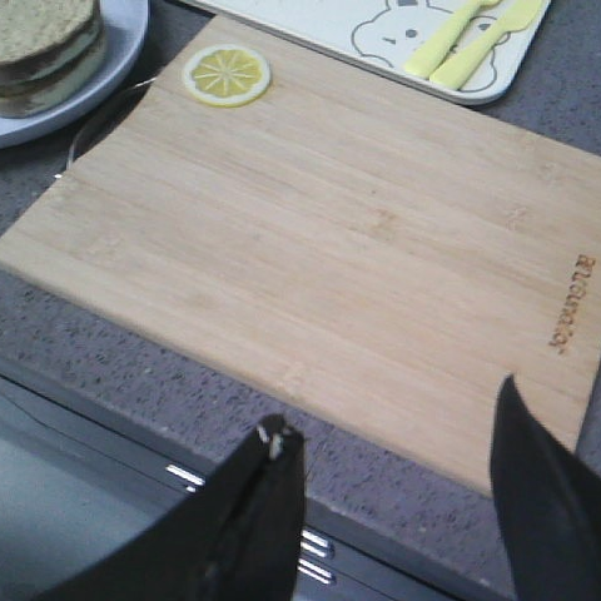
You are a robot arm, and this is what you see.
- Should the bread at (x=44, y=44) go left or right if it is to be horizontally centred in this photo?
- right
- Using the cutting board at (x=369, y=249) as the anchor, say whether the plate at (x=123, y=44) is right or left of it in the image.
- left
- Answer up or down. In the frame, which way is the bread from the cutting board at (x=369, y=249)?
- up
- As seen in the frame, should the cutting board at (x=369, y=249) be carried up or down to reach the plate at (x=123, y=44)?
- up
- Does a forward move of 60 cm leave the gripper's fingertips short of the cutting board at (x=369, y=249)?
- nope
